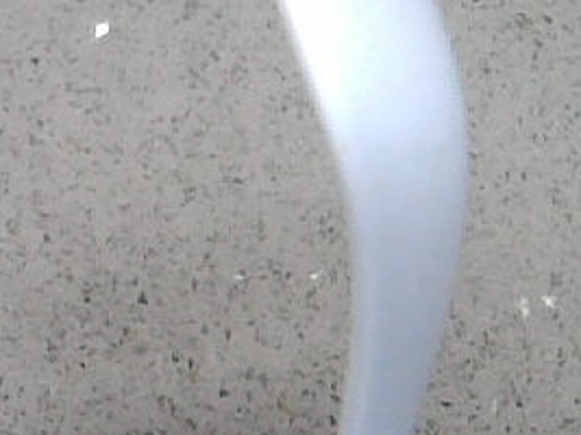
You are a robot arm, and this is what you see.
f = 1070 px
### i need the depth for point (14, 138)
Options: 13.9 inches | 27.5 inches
13.9 inches

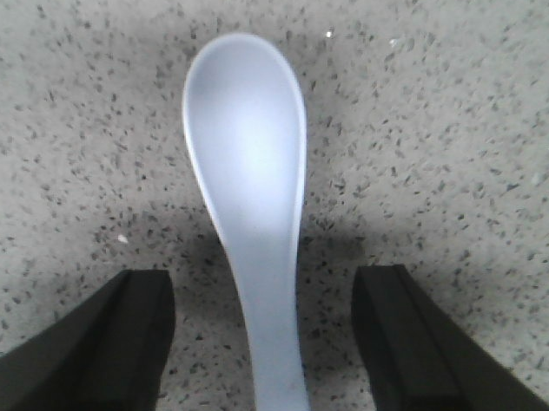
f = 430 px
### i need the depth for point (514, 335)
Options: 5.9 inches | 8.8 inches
5.9 inches

